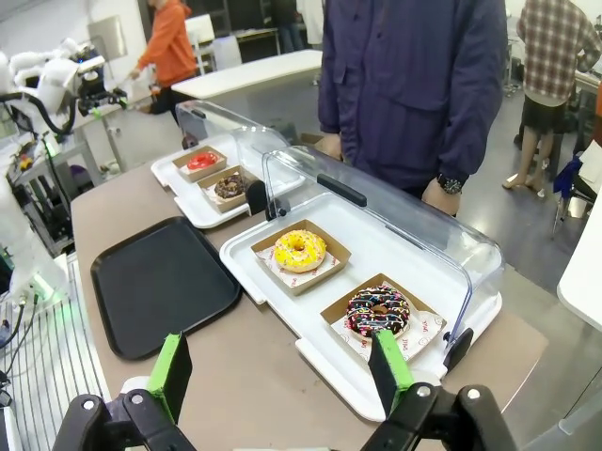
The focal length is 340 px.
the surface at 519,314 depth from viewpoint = 1.3 m
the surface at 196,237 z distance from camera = 0.7 m
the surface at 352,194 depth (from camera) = 0.4 m
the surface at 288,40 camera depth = 4.0 m
